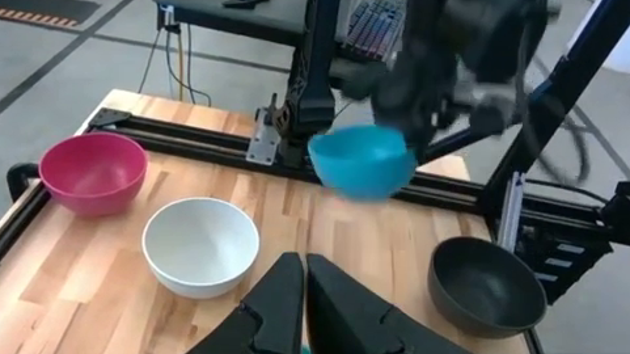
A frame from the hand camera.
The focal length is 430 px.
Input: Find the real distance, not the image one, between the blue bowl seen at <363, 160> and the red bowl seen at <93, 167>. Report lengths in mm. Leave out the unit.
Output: 428
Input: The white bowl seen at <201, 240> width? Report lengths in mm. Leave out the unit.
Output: 146
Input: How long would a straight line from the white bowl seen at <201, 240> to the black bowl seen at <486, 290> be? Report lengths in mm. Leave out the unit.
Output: 414
